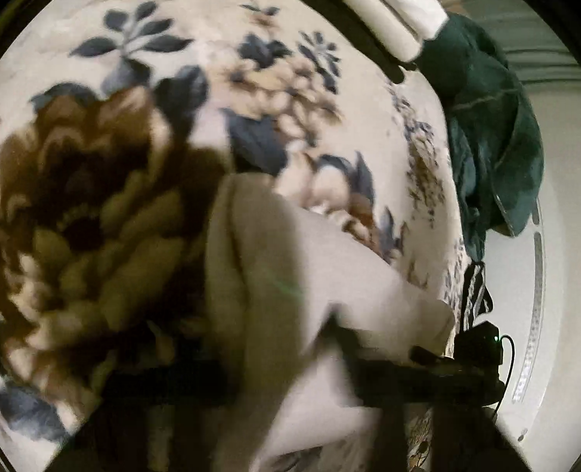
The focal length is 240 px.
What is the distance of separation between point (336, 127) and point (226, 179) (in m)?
0.12

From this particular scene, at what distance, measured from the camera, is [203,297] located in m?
0.11

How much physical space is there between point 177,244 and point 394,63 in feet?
1.14

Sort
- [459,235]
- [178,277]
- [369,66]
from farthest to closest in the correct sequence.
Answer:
[459,235]
[369,66]
[178,277]

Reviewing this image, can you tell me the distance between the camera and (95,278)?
73 millimetres

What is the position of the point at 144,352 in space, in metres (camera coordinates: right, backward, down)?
(-0.066, -0.084, 0.053)

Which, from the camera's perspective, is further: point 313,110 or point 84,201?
point 313,110

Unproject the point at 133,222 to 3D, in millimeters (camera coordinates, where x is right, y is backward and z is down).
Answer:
(-67, -86, -6)

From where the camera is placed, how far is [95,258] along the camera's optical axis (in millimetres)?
73

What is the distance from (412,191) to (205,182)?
0.27m

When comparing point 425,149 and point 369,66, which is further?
point 425,149

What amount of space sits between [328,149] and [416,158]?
0.700 feet

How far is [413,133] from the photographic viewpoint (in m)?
0.31

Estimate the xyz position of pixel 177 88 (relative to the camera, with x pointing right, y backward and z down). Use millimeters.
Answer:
(-59, -98, -79)

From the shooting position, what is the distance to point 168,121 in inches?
3.78

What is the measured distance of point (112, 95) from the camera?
0.245 feet

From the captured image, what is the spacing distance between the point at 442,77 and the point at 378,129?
427 mm

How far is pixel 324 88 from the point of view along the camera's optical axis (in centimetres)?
17.8

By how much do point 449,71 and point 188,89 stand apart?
61.4 cm

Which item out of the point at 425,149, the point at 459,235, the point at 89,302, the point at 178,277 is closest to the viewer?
the point at 89,302

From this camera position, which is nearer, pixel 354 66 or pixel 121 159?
pixel 121 159

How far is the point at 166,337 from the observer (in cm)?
9.2

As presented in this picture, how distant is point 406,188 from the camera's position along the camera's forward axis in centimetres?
27.4
